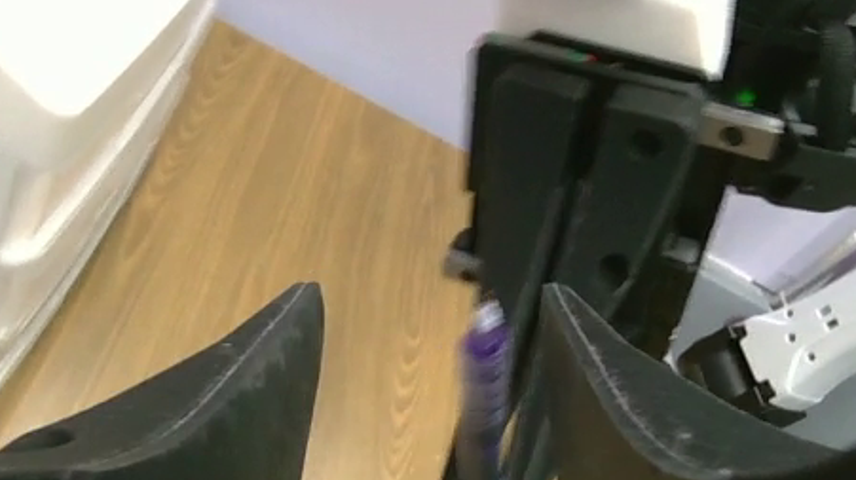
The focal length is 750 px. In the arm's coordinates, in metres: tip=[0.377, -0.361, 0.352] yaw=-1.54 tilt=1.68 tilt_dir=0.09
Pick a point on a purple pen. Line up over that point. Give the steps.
Purple pen: at (488, 340)
Spot straight below the gripper: below the picture
Offset right in the picture ~ 0.007 m
Offset up in the picture ~ -0.015 m (as if seen from straight overhead; perspective puts the point's pixel above the landing spot)
Picture right, in the arm's axes = (cos(yaw), sin(yaw)) = (cos(-1.54), sin(-1.54)) = (0.031, -1.000)
Picture up, in the arm's axes = (-sin(yaw), cos(yaw)) = (1.000, 0.031)
Move = offset right * picture right + offset up * picture up = 0.007 * (0.031, -1.000) + (-0.015) * (1.000, 0.031) = (-0.015, -0.007) m
New position = tip + move = (0.377, -0.361) + (-0.015, -0.007) = (0.362, -0.368) m
Length of the move = sqrt((-0.015)**2 + (-0.007)**2) = 0.017 m
Lined up to begin with (within 0.02 m)? 0.017 < 0.02, so yes
